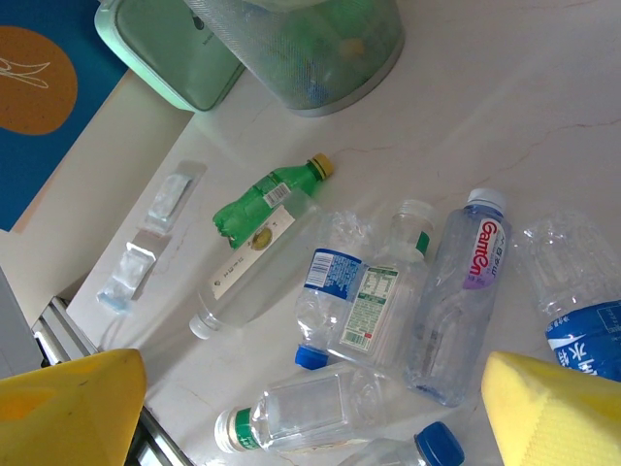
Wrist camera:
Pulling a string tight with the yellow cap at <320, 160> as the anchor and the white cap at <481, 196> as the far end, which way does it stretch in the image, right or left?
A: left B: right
B
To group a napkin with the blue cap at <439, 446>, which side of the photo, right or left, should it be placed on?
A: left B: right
B
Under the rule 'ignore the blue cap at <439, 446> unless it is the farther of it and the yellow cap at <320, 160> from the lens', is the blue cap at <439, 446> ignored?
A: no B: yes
B
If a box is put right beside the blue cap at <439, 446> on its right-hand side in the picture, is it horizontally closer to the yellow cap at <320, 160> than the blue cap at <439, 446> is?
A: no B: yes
A
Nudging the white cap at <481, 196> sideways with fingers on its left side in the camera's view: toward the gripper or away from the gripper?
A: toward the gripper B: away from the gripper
B
